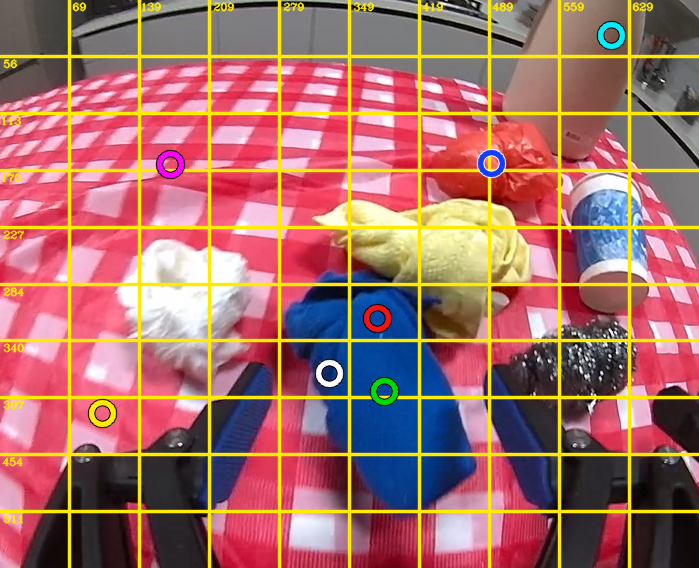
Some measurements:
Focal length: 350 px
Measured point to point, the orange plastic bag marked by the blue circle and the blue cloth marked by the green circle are 18.1 centimetres apart.
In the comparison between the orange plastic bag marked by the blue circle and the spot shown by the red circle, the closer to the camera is the spot shown by the red circle.
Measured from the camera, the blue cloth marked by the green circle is 12.2 centimetres away.
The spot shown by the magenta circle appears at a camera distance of 24.8 centimetres.
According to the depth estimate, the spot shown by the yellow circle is 13.7 centimetres from the camera.
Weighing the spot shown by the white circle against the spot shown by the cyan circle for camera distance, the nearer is the spot shown by the white circle.
